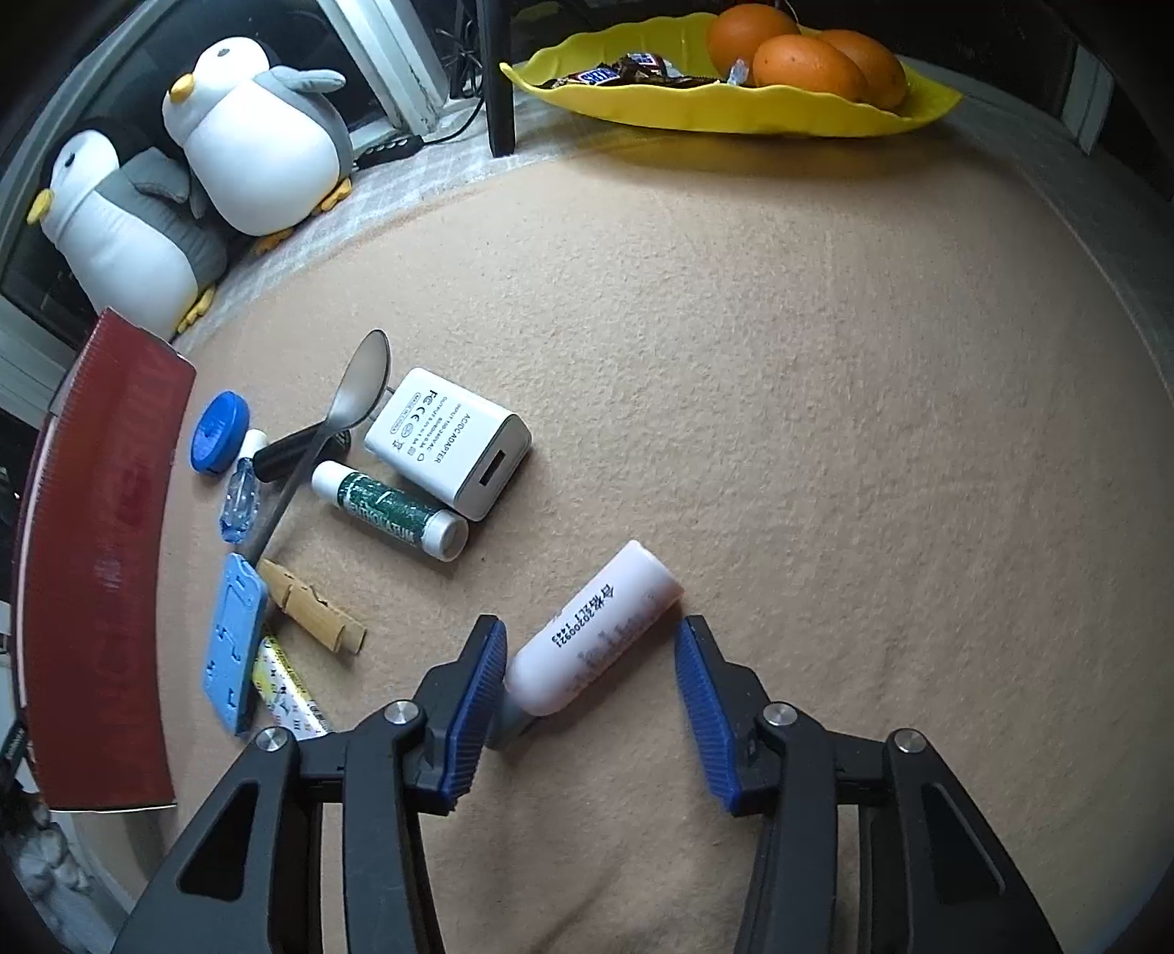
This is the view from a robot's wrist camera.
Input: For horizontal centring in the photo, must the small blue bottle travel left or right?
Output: Right
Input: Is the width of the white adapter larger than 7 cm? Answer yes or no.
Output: No
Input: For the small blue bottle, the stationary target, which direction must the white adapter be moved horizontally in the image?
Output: Left
